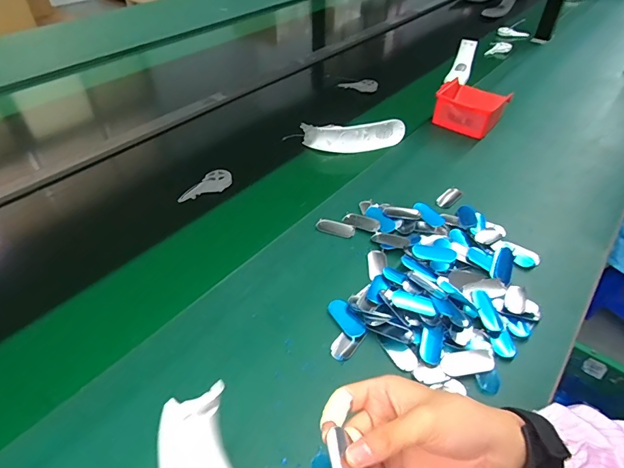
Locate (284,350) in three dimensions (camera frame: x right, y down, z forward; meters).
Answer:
(-0.031, 0.132, 0.466)

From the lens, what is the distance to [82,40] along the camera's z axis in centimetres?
211.7

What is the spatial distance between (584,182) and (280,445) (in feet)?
2.08

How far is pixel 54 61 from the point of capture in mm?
2051

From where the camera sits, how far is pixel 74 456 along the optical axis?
38.2 centimetres

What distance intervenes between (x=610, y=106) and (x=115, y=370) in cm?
102.5

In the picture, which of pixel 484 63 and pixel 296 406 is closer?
pixel 296 406

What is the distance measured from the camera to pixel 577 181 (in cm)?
68.0

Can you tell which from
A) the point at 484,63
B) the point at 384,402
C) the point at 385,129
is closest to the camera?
the point at 384,402

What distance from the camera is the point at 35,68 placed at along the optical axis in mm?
1992

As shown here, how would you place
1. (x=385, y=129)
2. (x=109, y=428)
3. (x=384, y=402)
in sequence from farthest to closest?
1. (x=385, y=129)
2. (x=109, y=428)
3. (x=384, y=402)

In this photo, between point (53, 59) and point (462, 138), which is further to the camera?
point (53, 59)

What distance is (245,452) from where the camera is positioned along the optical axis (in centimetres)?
38.5

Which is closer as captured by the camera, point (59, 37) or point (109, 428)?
point (109, 428)

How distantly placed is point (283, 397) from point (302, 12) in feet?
7.73

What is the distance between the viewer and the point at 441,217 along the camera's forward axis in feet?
2.03

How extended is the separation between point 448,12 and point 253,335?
154.1 cm

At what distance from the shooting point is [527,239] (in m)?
0.59

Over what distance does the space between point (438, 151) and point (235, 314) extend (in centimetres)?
46.7

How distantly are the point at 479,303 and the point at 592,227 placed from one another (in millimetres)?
274

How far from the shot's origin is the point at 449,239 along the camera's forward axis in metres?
0.57

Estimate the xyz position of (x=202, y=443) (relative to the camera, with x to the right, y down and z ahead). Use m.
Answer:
(-0.077, 0.147, 0.290)

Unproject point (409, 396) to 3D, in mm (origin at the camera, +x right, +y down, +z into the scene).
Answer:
(73, 120, 304)
